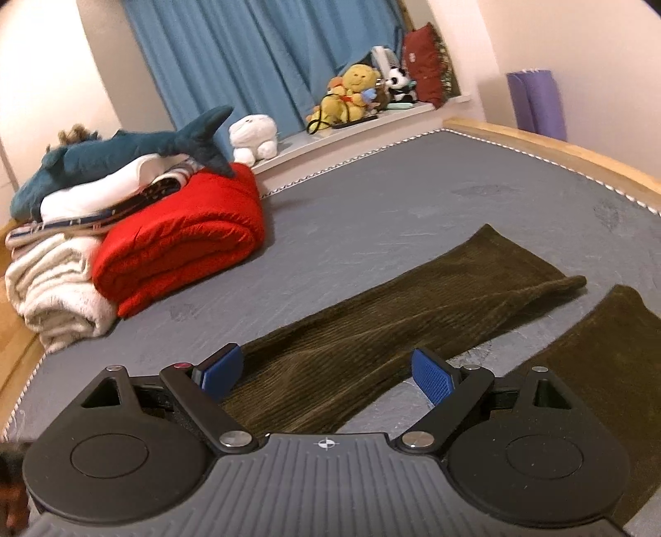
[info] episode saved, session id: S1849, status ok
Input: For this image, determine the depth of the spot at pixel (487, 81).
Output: Looks like 45.1 in.
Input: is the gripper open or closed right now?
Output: it's open
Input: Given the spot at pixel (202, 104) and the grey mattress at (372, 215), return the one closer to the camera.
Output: The grey mattress at (372, 215) is the nearer one.
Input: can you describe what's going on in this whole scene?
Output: a two-fingered gripper with blue pads is over a grey mattress that has dark brown ribbed fabric laid out on it. folded bedding is stacked on the left, including a bright red piece, with a blue plush sea animal on top. behind it there's a windowsill with stuffed toys and a blue curtain.
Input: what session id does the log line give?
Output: S1849
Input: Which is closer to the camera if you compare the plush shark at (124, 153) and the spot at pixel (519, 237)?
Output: Going with the spot at pixel (519, 237).
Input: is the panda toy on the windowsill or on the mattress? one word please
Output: windowsill
